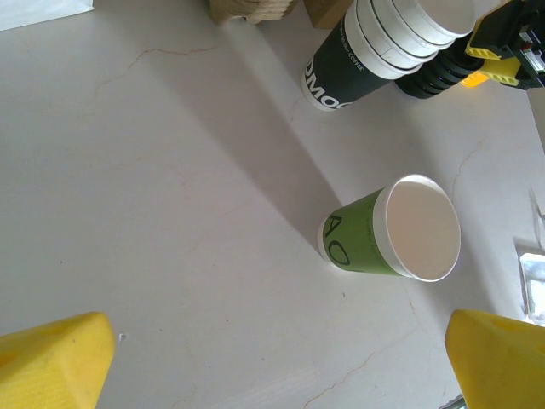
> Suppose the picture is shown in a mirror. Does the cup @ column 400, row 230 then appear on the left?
Yes
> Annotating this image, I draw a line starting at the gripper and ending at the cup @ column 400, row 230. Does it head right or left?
Right
